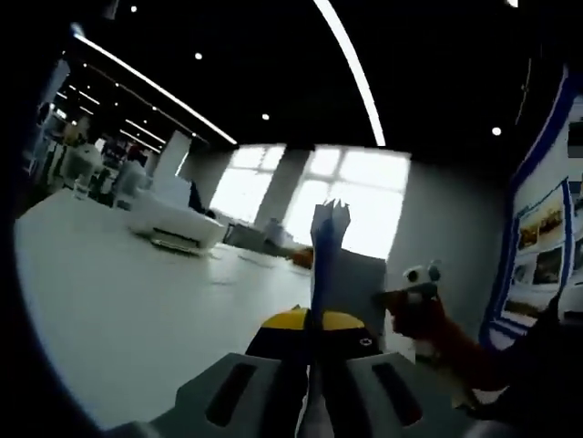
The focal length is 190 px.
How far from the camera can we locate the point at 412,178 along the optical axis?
2.43m

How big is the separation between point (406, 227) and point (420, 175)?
80.9cm

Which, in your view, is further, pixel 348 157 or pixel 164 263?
pixel 348 157

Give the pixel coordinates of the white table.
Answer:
(108, 301)

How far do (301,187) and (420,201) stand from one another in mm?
1906

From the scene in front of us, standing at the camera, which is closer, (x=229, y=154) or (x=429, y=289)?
(x=429, y=289)

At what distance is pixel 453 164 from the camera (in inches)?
85.28

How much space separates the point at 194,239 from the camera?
724 millimetres

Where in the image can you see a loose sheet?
(244, 260)

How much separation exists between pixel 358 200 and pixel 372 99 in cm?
143.0

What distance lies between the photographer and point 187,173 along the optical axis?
5278 mm

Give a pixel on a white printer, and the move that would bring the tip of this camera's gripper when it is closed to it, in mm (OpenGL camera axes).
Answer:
(174,224), offset (-517, 30, -486)

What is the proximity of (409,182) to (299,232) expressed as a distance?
182.9 cm

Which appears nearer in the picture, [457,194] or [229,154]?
[457,194]

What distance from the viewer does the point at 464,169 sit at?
2061 millimetres

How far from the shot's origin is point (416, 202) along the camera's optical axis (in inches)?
90.98

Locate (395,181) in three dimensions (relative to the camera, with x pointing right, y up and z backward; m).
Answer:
(1.258, 0.555, -2.542)

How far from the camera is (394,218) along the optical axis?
7.874ft

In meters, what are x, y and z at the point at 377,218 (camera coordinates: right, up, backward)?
(0.940, 0.014, -2.511)

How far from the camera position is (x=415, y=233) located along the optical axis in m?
2.21
